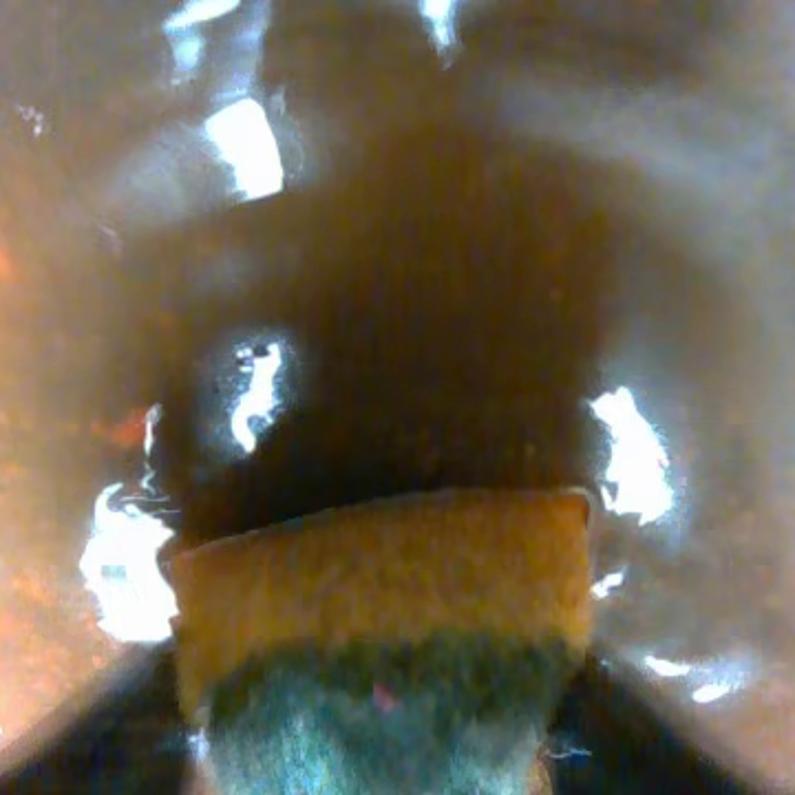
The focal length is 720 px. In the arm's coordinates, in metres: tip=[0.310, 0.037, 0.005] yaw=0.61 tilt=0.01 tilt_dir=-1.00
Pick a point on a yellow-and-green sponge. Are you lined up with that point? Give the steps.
Yellow-and-green sponge: at (374, 586)
Spot straight below the gripper: (365, 657)
Offset right in the image ≈ 0.000 m
Offset up in the image ≈ 0.018 m
Image right, in the arm's axes = (cos(yaw), sin(yaw)) = (cos(0.61), sin(0.61)) = (0.820, 0.573)
Image up, in the arm's axes = (-sin(yaw), cos(yaw)) = (-0.573, 0.820)
Move = offset right × image right + offset up × image up = 0.000 × (0.820, 0.573) + 0.018 × (-0.573, 0.820) = (-0.010, 0.015) m
Goal = tip + move = (0.310, 0.037) + (-0.010, 0.015) = (0.300, 0.052) m
Length of the move = √((-0.010)² + 0.015²) = 0.018 m
Lined up (within 0.02 m)? 0.018 < 0.02, so yes
